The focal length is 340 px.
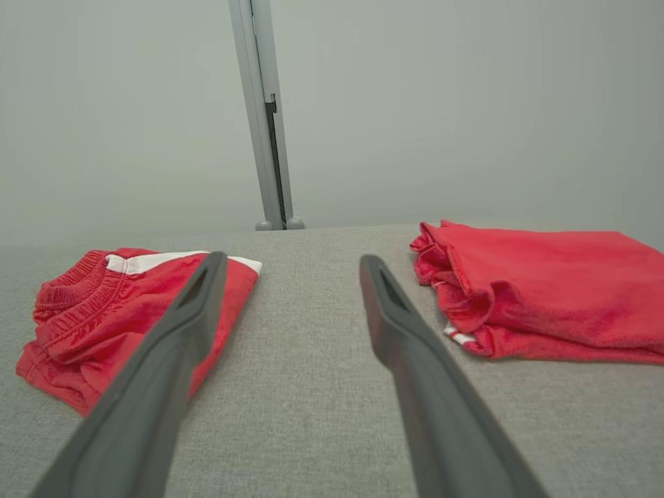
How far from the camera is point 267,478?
17.9 centimetres

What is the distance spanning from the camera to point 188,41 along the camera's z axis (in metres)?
0.57

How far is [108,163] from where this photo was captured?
682 millimetres

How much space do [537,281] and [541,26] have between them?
0.53m

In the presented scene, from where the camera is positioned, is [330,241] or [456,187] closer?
[330,241]

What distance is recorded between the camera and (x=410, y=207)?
2.382 ft

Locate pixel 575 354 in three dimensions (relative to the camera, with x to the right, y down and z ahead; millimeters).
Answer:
(163, 70, 239)

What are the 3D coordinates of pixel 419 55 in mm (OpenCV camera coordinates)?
(149, -334, 589)

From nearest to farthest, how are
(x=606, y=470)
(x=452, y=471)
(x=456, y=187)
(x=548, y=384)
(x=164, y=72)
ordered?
(x=452, y=471) → (x=606, y=470) → (x=548, y=384) → (x=164, y=72) → (x=456, y=187)

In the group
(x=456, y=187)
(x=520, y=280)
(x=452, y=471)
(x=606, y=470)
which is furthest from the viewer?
(x=456, y=187)

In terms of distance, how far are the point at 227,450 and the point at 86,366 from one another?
11.9 cm

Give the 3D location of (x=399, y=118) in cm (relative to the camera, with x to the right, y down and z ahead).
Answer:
(12.4, -24.4, 63.9)

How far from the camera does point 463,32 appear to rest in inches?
22.53

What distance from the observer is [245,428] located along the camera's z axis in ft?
0.66

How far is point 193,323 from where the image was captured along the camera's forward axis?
7.7cm

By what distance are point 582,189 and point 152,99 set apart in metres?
0.86

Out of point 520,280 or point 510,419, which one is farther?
point 520,280

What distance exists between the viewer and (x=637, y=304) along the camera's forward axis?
255mm

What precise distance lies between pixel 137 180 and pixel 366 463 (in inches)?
28.77

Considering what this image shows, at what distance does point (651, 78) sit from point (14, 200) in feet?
4.39

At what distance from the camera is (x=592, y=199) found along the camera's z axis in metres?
0.71

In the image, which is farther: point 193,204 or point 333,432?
point 193,204

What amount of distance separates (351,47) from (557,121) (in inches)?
15.59
